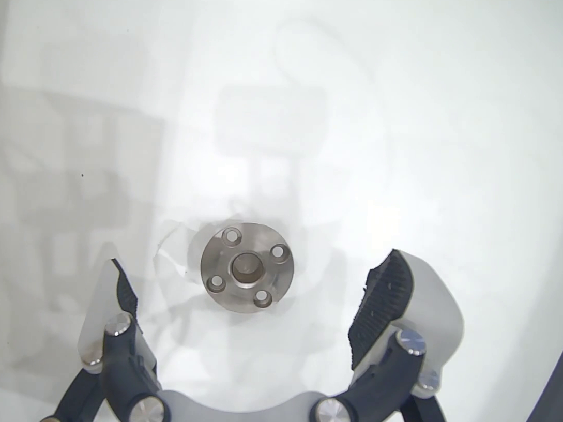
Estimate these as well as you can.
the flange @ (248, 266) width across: 5.5 centimeters.
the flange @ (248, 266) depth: 15.0 centimeters.
